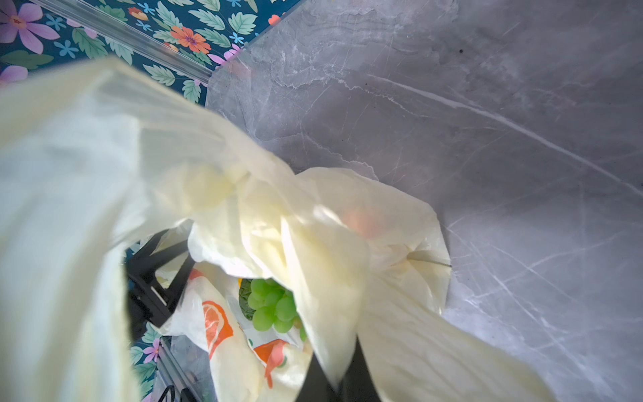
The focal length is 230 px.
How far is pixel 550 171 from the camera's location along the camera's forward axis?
0.17 metres

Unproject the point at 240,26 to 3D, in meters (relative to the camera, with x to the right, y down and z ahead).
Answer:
(-0.201, -0.351, 0.498)

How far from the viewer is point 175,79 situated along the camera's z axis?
2.133 feet

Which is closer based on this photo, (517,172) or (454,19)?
(517,172)

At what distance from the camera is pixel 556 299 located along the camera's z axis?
154 mm

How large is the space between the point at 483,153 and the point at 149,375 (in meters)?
0.93

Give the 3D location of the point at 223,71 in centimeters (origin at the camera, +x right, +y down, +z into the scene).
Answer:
(-29.4, -31.4, 61.0)

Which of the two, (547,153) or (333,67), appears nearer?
(547,153)

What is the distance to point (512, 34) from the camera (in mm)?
191

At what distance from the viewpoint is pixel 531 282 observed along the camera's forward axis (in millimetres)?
163

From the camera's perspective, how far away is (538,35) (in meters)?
0.18

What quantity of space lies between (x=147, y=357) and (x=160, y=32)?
0.81 m

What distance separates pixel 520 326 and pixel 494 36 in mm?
224

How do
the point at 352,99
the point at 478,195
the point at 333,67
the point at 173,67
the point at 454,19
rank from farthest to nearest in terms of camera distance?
1. the point at 173,67
2. the point at 333,67
3. the point at 352,99
4. the point at 454,19
5. the point at 478,195

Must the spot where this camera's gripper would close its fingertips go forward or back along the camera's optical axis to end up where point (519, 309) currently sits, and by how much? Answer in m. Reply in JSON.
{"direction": "forward", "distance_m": 0.070}

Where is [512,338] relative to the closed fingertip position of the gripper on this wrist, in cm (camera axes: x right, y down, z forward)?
(13.2, 4.7, 7.1)

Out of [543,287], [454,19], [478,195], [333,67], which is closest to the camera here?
[543,287]

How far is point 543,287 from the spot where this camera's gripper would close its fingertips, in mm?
162

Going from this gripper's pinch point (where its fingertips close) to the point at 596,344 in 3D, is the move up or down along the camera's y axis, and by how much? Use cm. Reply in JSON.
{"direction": "down", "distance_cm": 3.7}

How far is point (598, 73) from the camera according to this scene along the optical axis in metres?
0.15

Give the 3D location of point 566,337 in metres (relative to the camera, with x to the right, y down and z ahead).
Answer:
(0.155, 0.088, 0.149)

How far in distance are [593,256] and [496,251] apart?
5.2 cm

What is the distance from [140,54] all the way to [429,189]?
778 mm

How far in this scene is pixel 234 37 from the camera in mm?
533

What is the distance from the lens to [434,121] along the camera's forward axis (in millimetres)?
224

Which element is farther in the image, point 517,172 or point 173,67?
point 173,67

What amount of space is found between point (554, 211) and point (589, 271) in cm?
4.0
